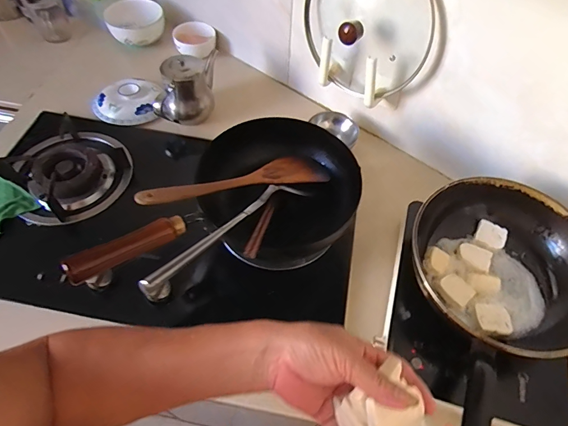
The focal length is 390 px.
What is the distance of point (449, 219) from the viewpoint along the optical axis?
0.65 meters

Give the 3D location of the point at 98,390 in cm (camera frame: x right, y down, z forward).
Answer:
(-15.7, 15.0, 33.1)

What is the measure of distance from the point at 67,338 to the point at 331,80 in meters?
0.69

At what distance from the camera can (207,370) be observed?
0.35 metres

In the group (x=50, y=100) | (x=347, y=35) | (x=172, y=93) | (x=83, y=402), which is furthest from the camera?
(x=50, y=100)

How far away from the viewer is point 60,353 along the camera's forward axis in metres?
0.35

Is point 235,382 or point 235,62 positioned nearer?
point 235,382

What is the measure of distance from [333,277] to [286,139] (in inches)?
11.60

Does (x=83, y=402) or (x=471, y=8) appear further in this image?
(x=471, y=8)

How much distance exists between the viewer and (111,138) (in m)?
0.87

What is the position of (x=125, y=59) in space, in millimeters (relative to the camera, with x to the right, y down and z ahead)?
(-446, -431, 1099)

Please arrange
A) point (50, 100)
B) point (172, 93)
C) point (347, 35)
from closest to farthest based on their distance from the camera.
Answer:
point (347, 35) < point (172, 93) < point (50, 100)

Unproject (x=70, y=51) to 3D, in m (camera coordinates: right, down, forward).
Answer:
(-0.581, -0.441, 1.070)

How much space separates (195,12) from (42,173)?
69.1cm

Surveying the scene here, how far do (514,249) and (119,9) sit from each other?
1.12 metres

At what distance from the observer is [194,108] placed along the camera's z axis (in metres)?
0.87

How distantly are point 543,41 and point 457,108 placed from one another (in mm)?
183

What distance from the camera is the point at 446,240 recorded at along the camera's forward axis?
2.170ft

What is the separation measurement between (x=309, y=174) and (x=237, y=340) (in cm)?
36.1

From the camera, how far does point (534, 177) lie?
712 mm

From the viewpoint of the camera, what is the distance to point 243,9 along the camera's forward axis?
1.13 m

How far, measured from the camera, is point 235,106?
3.090 ft

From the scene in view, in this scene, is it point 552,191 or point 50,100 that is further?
point 50,100
